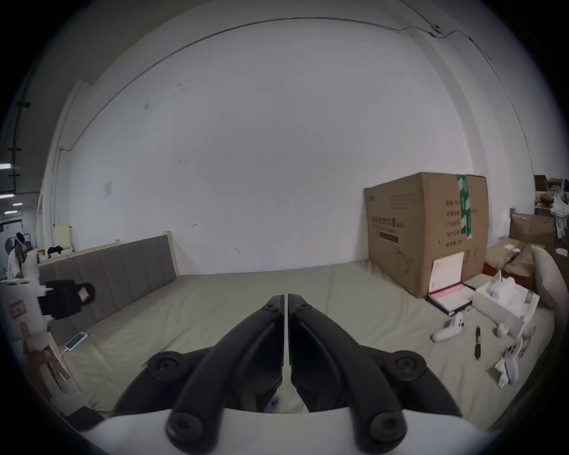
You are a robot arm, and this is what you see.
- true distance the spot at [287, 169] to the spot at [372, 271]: 83 cm.
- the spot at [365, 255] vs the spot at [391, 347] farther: The spot at [365, 255].
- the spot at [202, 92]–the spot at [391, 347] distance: 198 cm.
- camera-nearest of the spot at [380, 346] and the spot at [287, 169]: The spot at [380, 346].
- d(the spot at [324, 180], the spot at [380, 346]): 98 cm.
